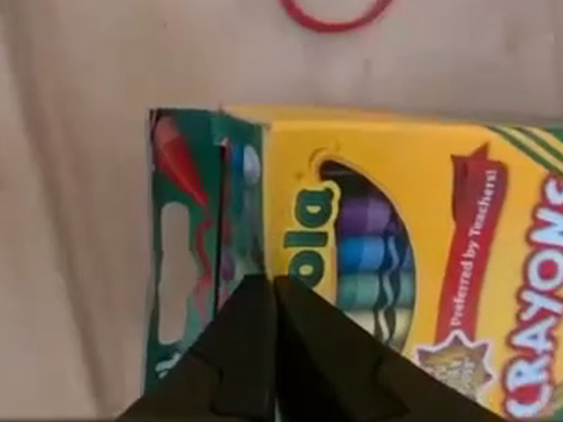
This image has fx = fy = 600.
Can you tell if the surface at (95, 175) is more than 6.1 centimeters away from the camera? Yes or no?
yes
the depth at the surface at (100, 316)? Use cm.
Estimated at 15.0 centimeters.
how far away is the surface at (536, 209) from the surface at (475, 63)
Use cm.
approx 4.5 centimeters
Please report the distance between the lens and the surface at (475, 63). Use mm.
Maybe 150 millimeters.
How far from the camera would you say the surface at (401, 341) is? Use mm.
Roughly 119 millimeters from the viewpoint.
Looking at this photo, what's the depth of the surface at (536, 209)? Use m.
The depth is 0.123 meters.
